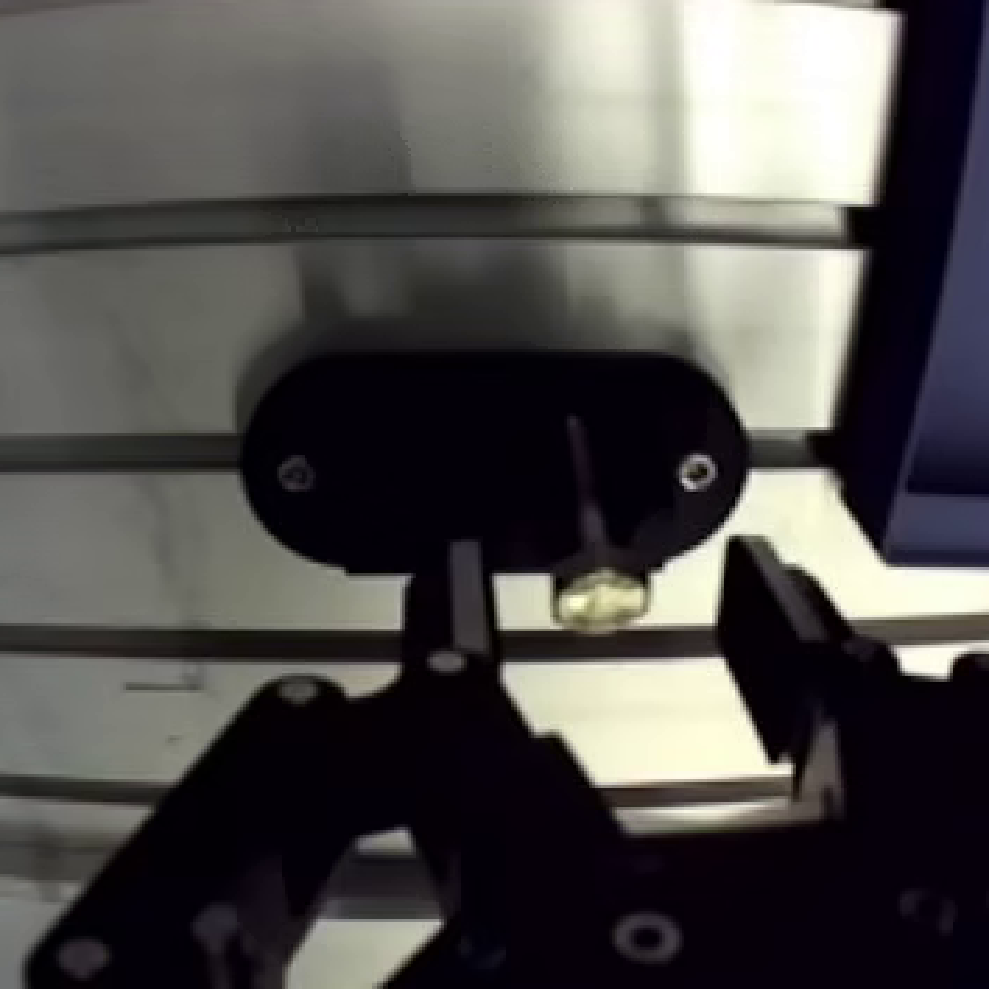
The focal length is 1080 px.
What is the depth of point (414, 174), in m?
0.20
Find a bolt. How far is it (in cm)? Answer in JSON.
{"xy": [593, 593], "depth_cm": 17.9}
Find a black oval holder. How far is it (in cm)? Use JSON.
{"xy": [386, 456], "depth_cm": 21.3}
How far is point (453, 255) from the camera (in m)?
0.21
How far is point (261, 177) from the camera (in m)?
0.20
